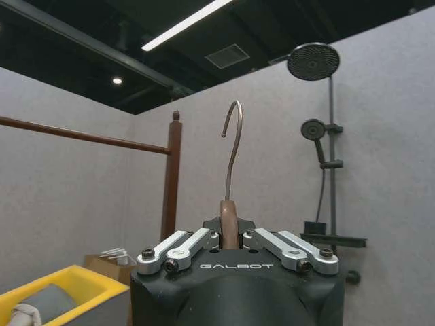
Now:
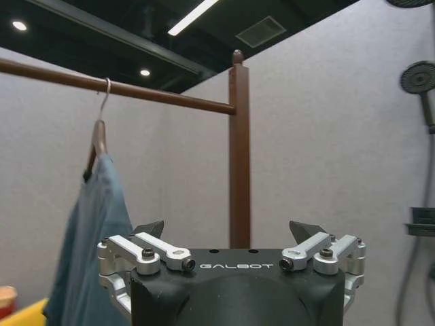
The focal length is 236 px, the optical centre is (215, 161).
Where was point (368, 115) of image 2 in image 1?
[287, 149]
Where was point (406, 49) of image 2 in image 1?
[314, 104]
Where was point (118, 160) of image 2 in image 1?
[86, 167]
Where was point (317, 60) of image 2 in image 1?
[258, 100]
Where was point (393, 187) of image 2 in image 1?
[299, 205]
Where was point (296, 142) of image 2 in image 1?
[237, 164]
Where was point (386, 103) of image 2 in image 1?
[299, 142]
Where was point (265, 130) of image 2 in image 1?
[216, 151]
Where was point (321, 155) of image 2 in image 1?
[254, 177]
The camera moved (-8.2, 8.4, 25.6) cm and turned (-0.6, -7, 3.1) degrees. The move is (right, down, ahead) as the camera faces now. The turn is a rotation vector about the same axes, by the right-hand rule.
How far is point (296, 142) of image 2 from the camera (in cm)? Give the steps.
Match in image 1: (237, 164)
Lens distortion: small
Corrected for the turn = (237, 164) rotated by (0.6, 7, -3.1) degrees = (267, 160)
Parallax in x = 267 - 296 = -29 px
Pixels from centre = 267 - 215 = 52 px
Depth = (focal length * move right - pixels from centre * move ahead) / parallax = (236 * (-8.2) - 52 * 25.6) / (-29) = (-1935.2 - 1331.2) / (-29) = -3266.4 / (-29) = 112.6 cm
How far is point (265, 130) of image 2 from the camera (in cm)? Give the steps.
Match in image 1: (216, 151)
Lens distortion: small
Corrected for the turn = (216, 151) rotated by (0.6, 7, -3.1) degrees = (244, 148)
Parallax in x = 244 - 265 = -21 px
Pixels from centre = 244 - 215 = 29 px
Depth = (focal length * move right - pixels from centre * move ahead) / parallax = (236 * (-8.2) - 29 * 25.6) / (-21) = (-1935.2 - 742.4) / (-21) = -2677.6 / (-21) = 127.5 cm
